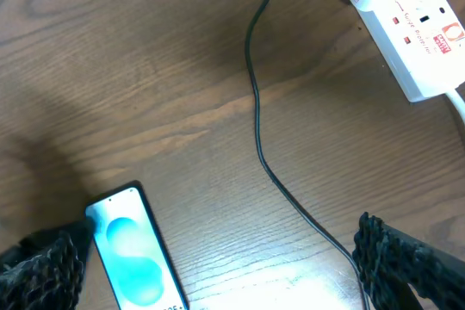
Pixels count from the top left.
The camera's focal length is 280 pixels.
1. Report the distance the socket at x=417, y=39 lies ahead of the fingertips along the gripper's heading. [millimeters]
213 millimeters
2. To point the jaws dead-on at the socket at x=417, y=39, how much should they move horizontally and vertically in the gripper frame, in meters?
right 0.197 meters; up 0.061 meters
